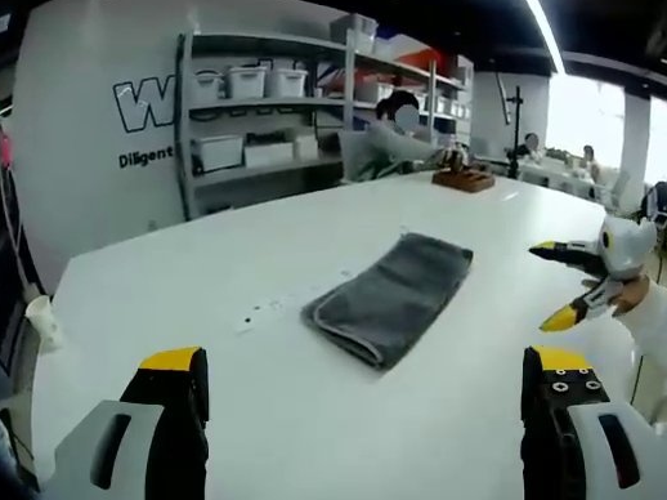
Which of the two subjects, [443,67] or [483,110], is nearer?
[443,67]

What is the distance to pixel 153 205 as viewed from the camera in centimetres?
207.9

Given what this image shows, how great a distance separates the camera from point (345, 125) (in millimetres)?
2358

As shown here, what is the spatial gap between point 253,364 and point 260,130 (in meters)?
2.652

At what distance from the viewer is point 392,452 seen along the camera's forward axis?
0.225m

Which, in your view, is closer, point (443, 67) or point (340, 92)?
point (340, 92)

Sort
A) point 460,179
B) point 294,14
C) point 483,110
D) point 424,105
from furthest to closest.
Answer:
point 483,110 → point 424,105 → point 294,14 → point 460,179

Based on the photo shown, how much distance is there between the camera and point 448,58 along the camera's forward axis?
3868 mm

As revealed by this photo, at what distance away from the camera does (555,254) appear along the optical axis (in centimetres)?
31.5

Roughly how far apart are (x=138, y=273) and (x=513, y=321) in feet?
2.653

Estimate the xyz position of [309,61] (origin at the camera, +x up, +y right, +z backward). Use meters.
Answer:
(2.074, -0.322, -2.506)

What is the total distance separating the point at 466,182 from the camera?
1.185 m

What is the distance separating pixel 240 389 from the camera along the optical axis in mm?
305

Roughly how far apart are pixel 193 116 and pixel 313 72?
140.6cm

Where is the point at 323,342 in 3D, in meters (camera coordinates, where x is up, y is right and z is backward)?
(-0.136, -0.016, -0.388)

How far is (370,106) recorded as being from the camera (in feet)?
8.371

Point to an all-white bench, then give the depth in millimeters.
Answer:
(204, 309), 450 millimeters

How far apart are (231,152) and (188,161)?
1.592 feet
